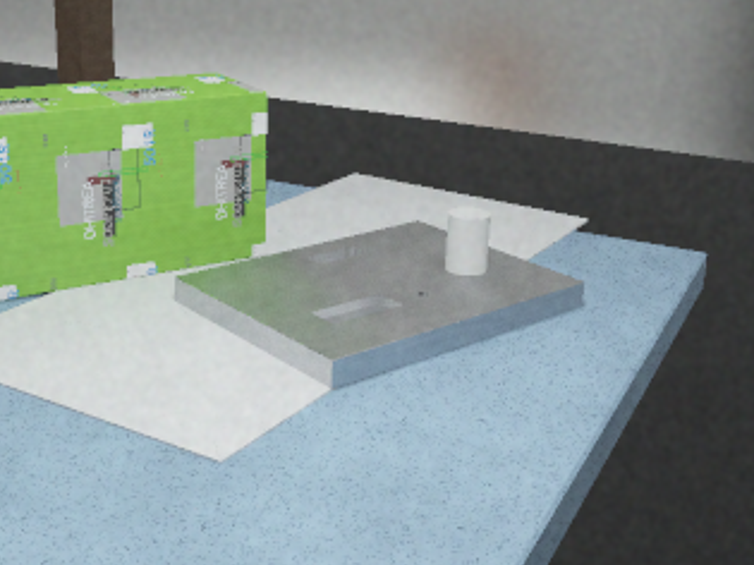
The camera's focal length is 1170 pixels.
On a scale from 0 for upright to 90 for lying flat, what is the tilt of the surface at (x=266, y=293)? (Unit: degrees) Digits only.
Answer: 90
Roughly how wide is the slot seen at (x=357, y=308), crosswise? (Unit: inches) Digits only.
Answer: 0.8
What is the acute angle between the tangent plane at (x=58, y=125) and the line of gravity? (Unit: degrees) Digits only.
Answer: 0
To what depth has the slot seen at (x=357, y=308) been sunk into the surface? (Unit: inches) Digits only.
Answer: 0.2
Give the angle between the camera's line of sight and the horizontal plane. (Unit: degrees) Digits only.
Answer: 20
